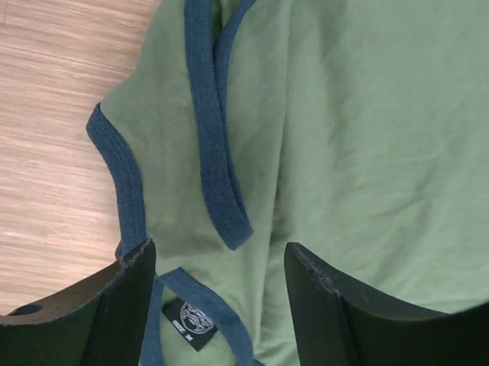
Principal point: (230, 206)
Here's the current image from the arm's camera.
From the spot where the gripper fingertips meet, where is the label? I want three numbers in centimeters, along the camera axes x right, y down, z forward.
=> (-2.5, 6.5, 9.1)
